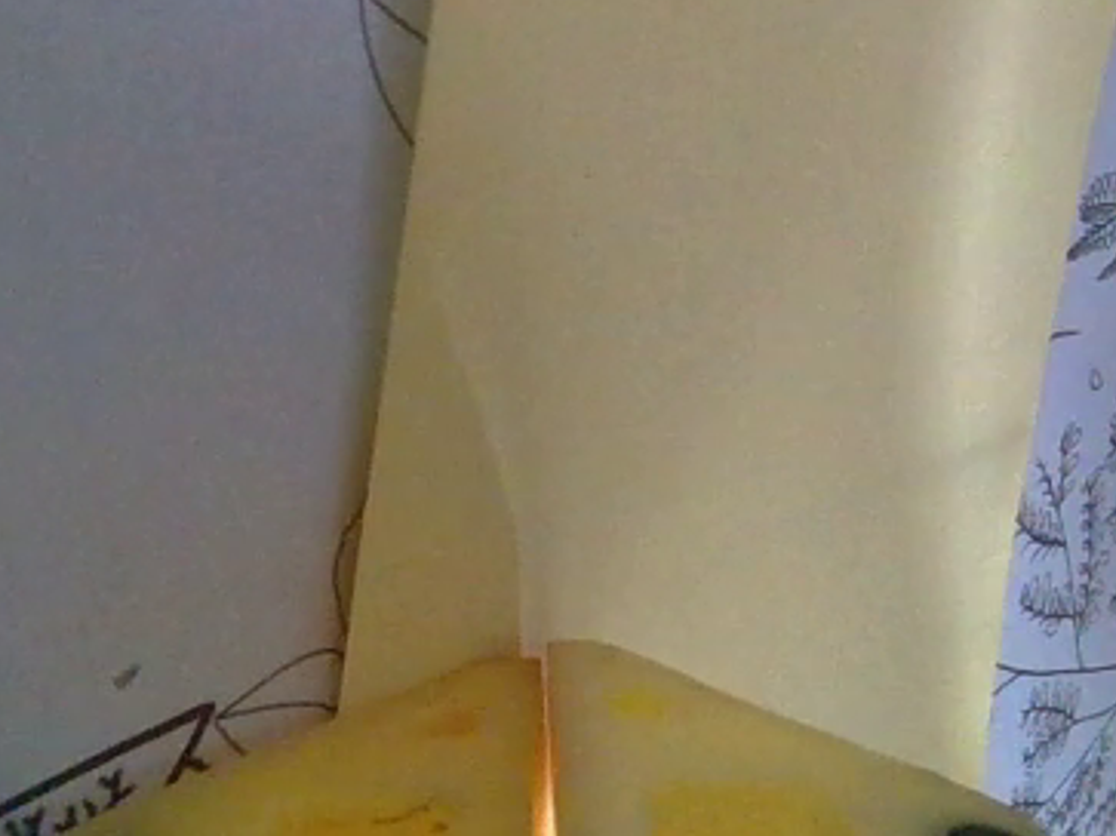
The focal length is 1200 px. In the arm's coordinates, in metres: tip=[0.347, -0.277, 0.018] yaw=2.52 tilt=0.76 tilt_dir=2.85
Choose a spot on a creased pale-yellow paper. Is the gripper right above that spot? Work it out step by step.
Creased pale-yellow paper: at (751, 133)
Where the gripper would land: (531, 696)
Offset right in the image: about 0.021 m
Offset up in the image: about 0.043 m
Image right, in the arm's axes = (cos(yaw), sin(yaw)) = (cos(2.52), sin(2.52)) = (-0.813, 0.582)
Image up, in the arm's axes = (-sin(yaw), cos(yaw)) = (-0.582, -0.813)
Move = offset right * image right + offset up * image up = 0.021 * (-0.813, 0.582) + 0.043 * (-0.582, -0.813) = (-0.042, -0.023) m
New position = tip + move = (0.347, -0.277) + (-0.042, -0.023) = (0.305, -0.300) m
Length of the move = sqrt((-0.042)^2 + (-0.023)^2) = 0.048 m
Lined up (within 0.02 m)? 0.048 >= 0.02, so no
